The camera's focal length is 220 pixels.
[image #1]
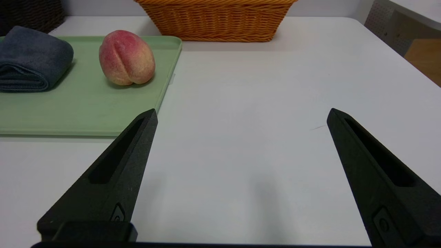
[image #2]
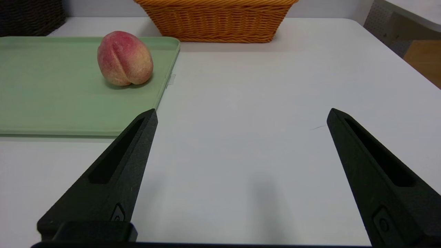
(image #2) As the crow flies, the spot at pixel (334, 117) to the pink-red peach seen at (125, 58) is 26.8 cm.
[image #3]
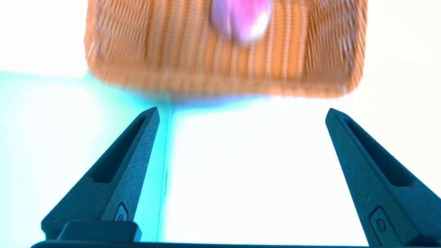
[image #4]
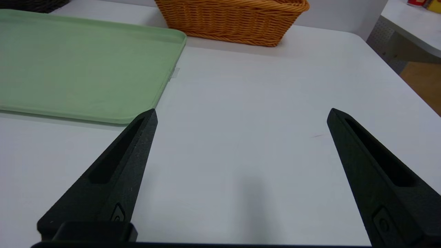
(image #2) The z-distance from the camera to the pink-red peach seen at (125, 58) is 28.8 cm.
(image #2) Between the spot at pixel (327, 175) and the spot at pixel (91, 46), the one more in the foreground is the spot at pixel (327, 175).
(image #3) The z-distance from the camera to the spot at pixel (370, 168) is 8.0 cm.
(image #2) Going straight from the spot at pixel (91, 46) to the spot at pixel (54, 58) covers 6.4 cm.
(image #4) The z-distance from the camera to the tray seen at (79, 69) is 32.5 cm.
